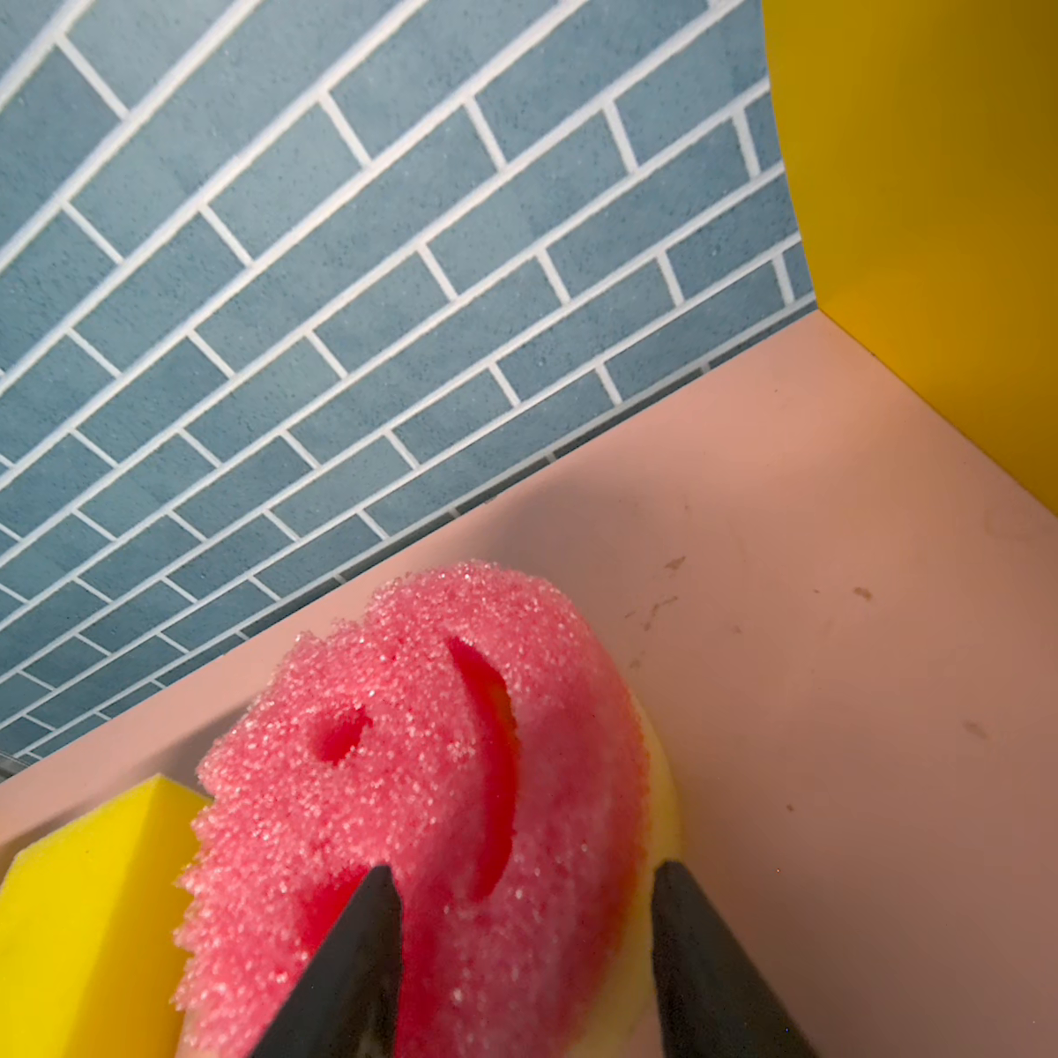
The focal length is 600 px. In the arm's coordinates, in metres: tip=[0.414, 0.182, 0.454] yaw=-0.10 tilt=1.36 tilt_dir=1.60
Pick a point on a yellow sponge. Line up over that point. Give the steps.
Yellow sponge: at (72, 967)
Spot straight below the gripper: (512, 895)
Gap right in the picture ≈ -0.139 m
Gap up in the picture ≈ 0.014 m, ignoring height (the point only appears below the landing spot because of the viewpoint)
Picture right, in the arm's axes = (cos(yaw), sin(yaw)) = (cos(-0.10), sin(-0.10)) = (0.995, -0.100)
Picture up, in the arm's axes = (-sin(yaw), cos(yaw)) = (0.100, 0.995)
Move = gap right × picture right + gap up × picture up = -0.139 × (0.995, -0.100) + 0.014 × (0.100, 0.995) = (-0.137, 0.028) m
New position = tip + move = (0.414, 0.182) + (-0.137, 0.028) = (0.277, 0.210) m
Length of the move = √((-0.137)² + 0.028²) = 0.140 m
Lined up already (within 0.02 m)? 0.140 ≥ 0.02, so no
